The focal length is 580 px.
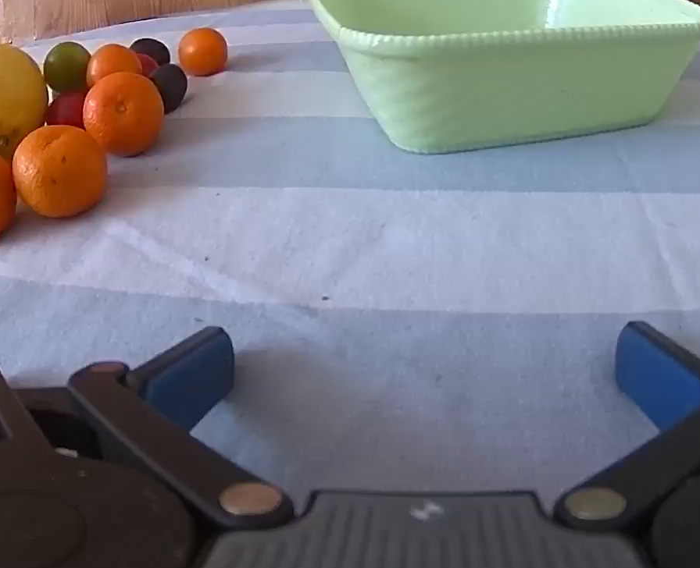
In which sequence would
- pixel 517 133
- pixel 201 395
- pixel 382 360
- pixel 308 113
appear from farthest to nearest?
1. pixel 308 113
2. pixel 517 133
3. pixel 382 360
4. pixel 201 395

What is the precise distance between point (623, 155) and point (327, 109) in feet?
0.457

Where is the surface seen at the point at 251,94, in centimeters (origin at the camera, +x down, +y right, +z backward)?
(-9.8, -5.4, -29.2)

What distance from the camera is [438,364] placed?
151mm

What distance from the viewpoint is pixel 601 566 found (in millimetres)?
48

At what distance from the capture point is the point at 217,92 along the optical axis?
299mm

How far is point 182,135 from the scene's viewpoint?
0.264 meters

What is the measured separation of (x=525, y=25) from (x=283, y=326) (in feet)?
0.868

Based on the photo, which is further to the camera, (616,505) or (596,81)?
(596,81)

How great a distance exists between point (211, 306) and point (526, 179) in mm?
123

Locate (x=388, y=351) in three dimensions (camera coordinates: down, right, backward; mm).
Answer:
(18, 10, -157)

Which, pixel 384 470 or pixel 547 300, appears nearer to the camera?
pixel 384 470

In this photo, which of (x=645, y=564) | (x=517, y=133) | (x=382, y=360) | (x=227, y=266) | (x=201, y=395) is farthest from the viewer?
(x=517, y=133)

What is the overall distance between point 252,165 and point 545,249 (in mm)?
123

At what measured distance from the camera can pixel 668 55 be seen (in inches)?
7.54

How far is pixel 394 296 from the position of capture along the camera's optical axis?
0.563ft

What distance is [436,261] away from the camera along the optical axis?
0.181 m

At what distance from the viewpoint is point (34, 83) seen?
9.57 inches

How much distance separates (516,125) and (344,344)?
0.117 metres

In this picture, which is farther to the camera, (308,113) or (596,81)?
(308,113)

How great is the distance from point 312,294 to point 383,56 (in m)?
0.083

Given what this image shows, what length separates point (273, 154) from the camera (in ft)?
0.785

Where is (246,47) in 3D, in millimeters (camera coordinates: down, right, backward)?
(-156, -73, -364)
